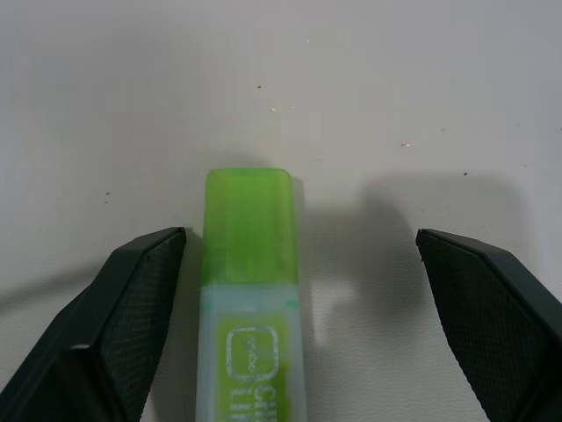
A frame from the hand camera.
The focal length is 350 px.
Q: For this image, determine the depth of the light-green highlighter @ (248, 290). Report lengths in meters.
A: 0.080m.
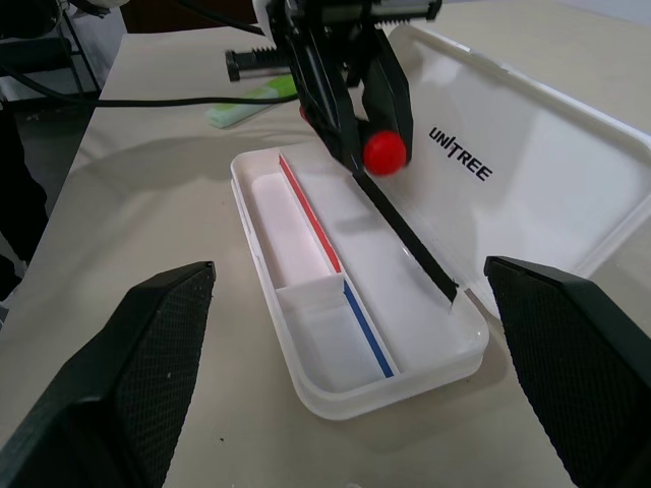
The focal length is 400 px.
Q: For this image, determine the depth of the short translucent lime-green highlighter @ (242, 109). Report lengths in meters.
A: 0.360m.
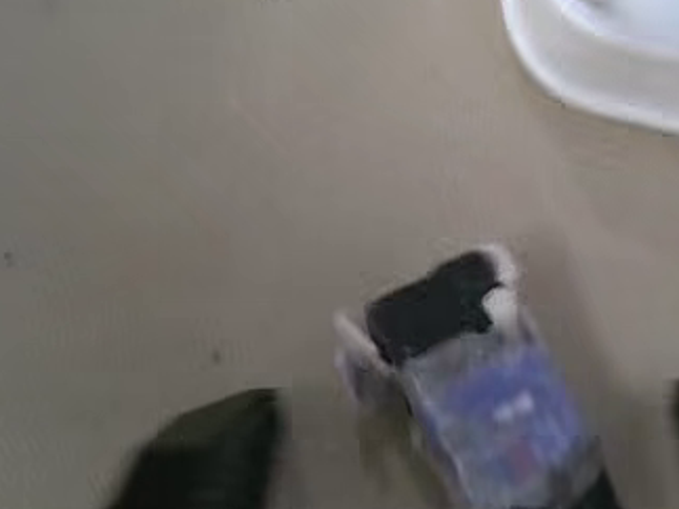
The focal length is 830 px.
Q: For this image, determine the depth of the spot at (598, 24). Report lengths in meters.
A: 0.098m.
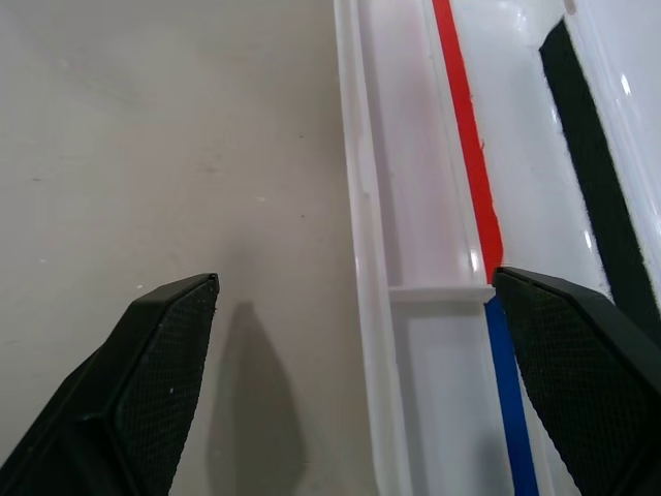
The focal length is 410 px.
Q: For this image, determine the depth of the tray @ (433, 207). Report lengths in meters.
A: 0.112m.
